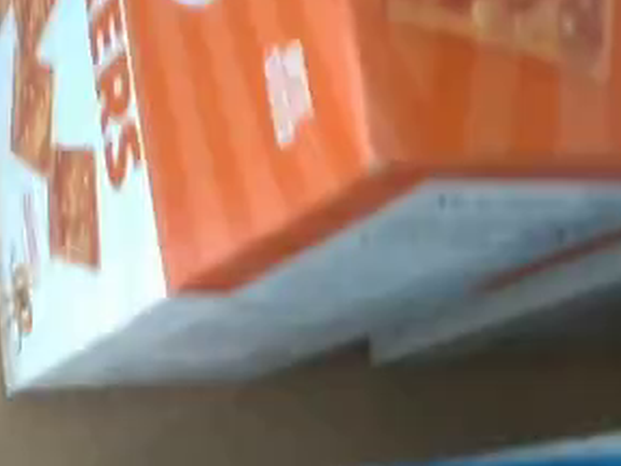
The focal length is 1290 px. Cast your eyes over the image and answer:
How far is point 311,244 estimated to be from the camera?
0.202m

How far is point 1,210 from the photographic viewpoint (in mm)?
341

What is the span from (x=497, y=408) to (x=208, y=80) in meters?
0.224

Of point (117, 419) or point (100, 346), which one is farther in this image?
point (117, 419)

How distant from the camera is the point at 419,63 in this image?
6.66 inches

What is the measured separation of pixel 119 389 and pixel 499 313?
106 millimetres

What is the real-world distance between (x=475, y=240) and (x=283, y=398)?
177 mm

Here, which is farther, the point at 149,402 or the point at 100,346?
the point at 149,402

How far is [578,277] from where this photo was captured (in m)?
0.308

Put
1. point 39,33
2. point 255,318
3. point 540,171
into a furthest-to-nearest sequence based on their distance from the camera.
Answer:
1. point 39,33
2. point 255,318
3. point 540,171

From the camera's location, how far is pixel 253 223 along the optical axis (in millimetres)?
197

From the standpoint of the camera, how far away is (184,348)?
296mm

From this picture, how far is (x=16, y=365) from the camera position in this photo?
33.4 cm

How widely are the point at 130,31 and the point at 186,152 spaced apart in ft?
0.117

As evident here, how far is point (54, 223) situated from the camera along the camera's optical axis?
0.295m

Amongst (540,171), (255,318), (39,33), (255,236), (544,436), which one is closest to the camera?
(540,171)

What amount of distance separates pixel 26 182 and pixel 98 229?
0.056 m

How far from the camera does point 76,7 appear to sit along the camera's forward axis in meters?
0.272

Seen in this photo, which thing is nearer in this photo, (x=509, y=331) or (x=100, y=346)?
(x=100, y=346)

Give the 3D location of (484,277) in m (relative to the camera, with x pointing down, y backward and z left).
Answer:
(0.008, -0.249, -0.033)

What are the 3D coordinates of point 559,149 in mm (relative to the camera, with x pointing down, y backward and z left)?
(-11, -174, -33)

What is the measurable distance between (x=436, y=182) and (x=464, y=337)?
193mm

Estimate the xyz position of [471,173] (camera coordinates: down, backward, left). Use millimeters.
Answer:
(-8, -173, -21)
